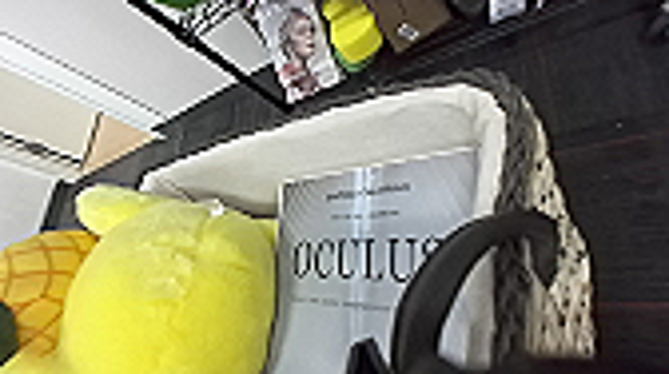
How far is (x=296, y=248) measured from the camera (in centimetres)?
28.0

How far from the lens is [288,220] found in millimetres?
295

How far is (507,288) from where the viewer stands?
0.138 metres

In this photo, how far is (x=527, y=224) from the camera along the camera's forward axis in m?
0.129

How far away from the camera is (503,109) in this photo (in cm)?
16.2

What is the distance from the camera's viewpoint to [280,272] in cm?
28.3

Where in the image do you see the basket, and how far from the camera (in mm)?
(523, 200), 149 mm

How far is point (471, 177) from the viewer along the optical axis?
0.209m

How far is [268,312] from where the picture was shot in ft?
0.855

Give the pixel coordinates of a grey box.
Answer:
[368,256]
